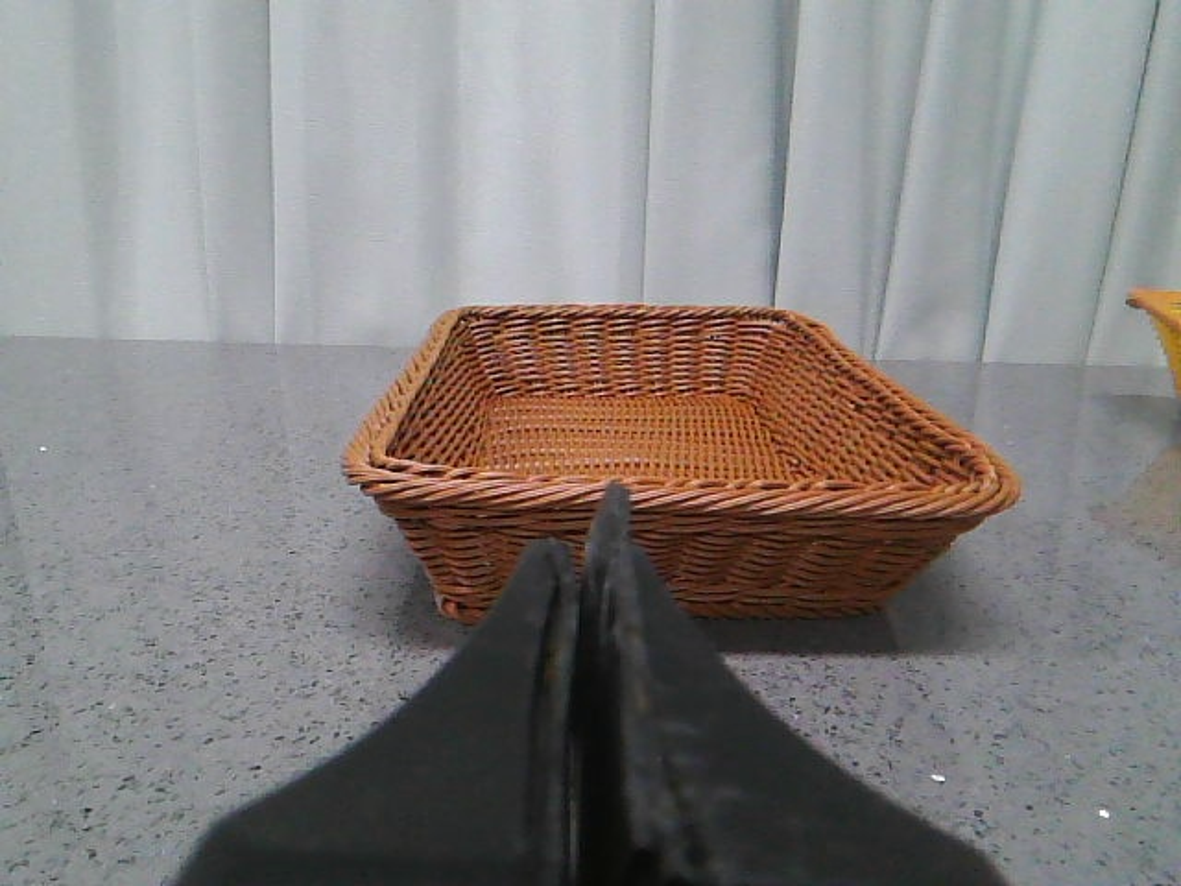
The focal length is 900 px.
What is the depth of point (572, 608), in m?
0.108
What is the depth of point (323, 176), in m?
0.748
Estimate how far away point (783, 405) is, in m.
0.538
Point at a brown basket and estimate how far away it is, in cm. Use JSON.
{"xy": [674, 484], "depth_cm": 30.2}
